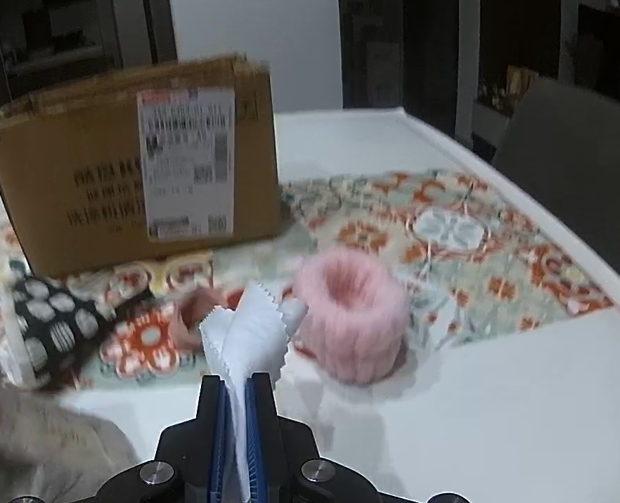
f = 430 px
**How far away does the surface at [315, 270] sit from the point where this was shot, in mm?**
263

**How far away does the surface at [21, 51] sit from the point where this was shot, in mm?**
2828

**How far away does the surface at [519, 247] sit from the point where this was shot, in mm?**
381

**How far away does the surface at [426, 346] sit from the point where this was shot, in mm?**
278

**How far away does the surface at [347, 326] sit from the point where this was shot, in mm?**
226

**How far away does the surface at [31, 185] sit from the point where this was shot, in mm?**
287

